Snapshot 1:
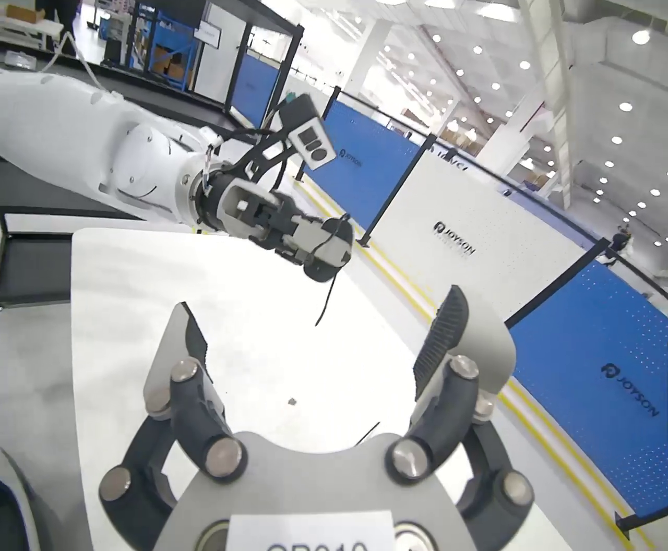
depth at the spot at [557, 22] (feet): 8.7
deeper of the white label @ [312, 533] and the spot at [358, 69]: spot at [358, 69]
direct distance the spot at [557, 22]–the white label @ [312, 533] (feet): 15.7
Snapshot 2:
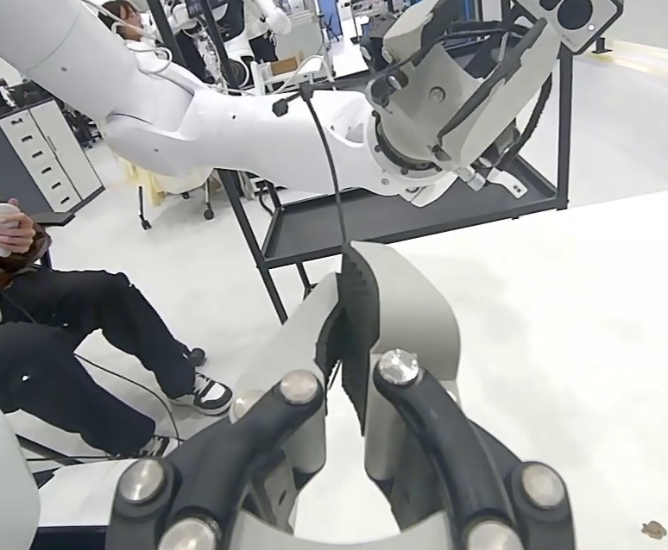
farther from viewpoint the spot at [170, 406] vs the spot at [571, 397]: spot at [170, 406]
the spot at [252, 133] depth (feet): 1.3
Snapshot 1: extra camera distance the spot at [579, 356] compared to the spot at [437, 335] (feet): 3.7
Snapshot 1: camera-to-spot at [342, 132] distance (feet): 6.9
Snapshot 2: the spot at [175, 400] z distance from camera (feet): 3.8
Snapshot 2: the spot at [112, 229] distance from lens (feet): 7.6
